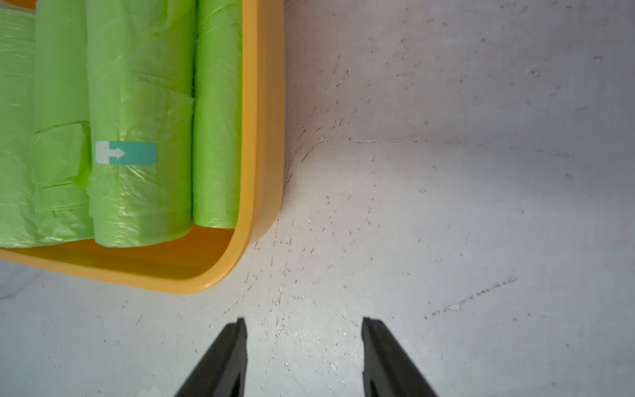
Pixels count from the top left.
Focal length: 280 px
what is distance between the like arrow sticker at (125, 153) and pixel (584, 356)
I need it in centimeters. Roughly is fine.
As the crow flies, the like arrow sticker at (125, 153) to pixel (584, 356) is 25 centimeters.
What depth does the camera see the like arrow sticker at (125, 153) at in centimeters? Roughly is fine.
The like arrow sticker at (125, 153) is at a depth of 13 centimeters.
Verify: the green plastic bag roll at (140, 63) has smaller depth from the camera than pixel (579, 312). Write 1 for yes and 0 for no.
1
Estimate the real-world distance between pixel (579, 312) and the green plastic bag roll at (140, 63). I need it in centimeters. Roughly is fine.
Taking depth into account, pixel (579, 312) and the green plastic bag roll at (140, 63) are 25 centimeters apart.
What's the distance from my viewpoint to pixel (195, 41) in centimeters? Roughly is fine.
The distance between the lens and pixel (195, 41) is 14 centimeters.
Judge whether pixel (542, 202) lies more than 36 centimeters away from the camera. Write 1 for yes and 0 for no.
0
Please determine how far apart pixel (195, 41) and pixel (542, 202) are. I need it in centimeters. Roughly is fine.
The direct distance between pixel (195, 41) and pixel (542, 202) works out to 21 centimeters.
